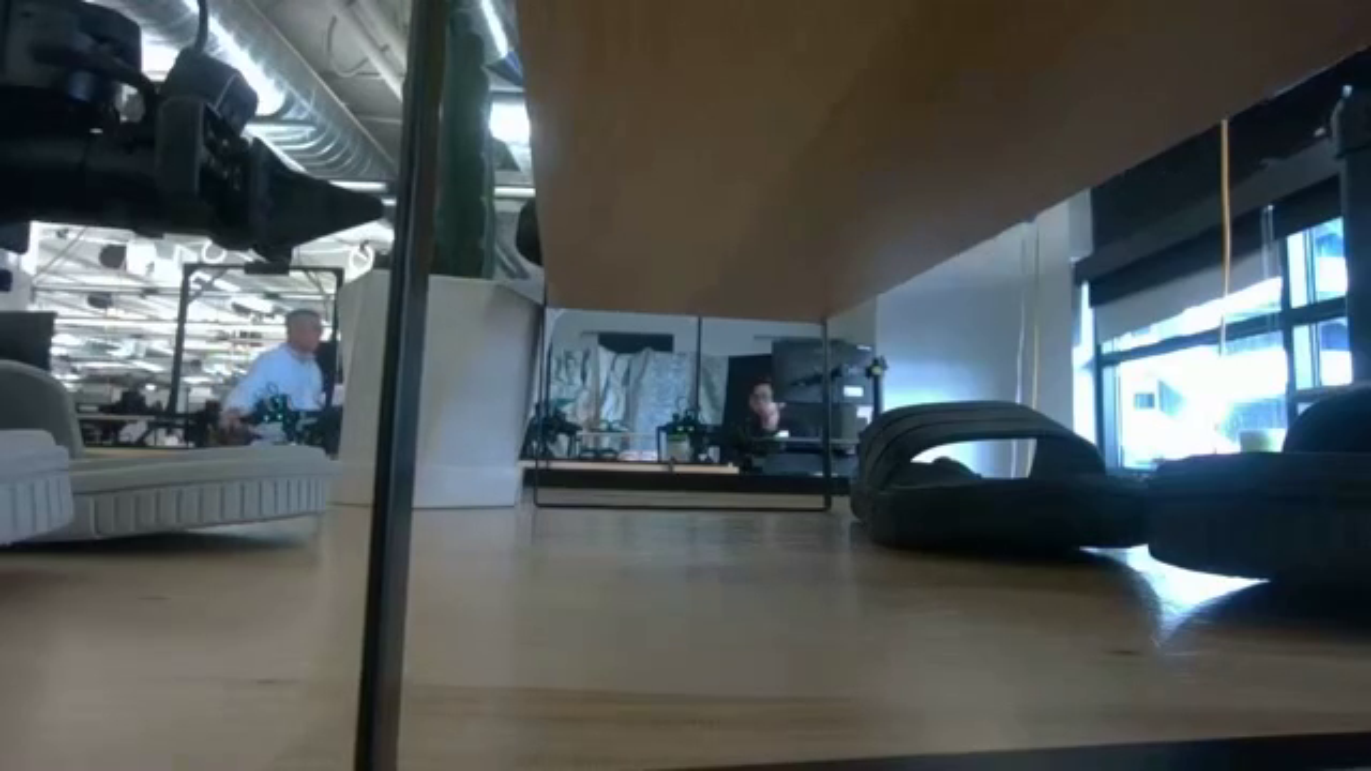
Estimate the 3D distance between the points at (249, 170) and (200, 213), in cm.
5.0
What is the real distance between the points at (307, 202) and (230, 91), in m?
0.08
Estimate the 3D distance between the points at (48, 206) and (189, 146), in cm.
13.0
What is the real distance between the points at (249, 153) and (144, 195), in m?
0.07
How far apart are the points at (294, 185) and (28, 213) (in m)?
0.15
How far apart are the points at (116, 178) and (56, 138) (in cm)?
3.9
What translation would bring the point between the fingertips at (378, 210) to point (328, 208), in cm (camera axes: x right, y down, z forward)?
-2.4, 0.3, -1.9
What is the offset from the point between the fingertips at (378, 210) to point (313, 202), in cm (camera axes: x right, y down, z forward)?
-3.1, 0.0, -2.3
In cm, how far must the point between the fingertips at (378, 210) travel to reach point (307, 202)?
4.2
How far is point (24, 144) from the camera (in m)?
0.40
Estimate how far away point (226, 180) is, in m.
0.41
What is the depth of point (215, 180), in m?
0.41
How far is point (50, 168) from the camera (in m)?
0.40
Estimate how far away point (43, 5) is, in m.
0.41
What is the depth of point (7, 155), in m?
0.40
